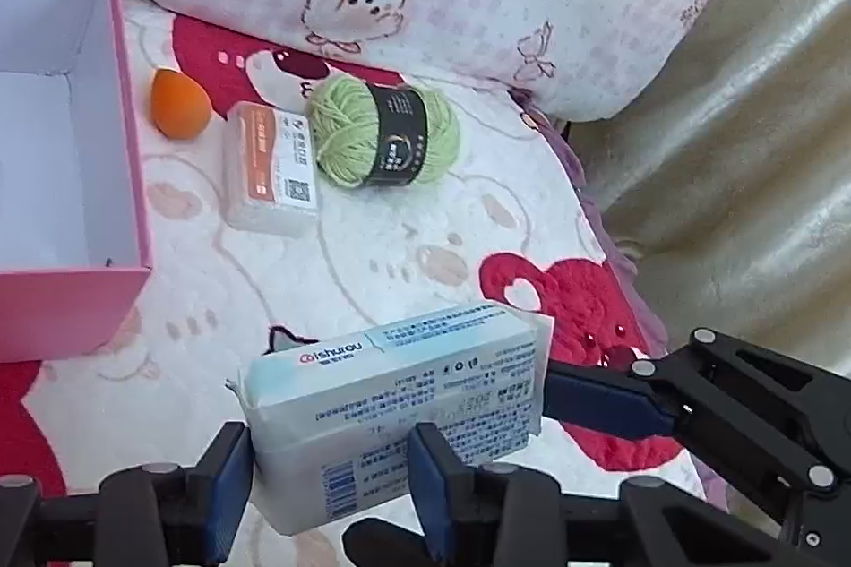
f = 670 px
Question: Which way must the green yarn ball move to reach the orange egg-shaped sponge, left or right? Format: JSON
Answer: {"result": "left"}

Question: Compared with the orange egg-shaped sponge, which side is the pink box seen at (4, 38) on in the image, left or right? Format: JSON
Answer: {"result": "left"}

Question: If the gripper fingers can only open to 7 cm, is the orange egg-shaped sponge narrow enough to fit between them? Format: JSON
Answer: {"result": true}

